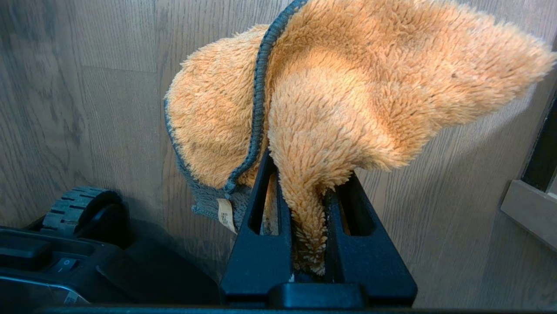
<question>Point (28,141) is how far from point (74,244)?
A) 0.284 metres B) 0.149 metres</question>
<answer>A</answer>
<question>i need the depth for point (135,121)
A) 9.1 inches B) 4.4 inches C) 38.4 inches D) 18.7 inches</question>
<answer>D</answer>
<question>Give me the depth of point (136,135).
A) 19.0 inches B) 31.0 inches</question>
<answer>A</answer>
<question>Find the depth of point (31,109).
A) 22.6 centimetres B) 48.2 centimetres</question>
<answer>B</answer>
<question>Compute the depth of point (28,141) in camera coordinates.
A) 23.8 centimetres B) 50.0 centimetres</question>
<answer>B</answer>
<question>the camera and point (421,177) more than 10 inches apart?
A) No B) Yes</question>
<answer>B</answer>
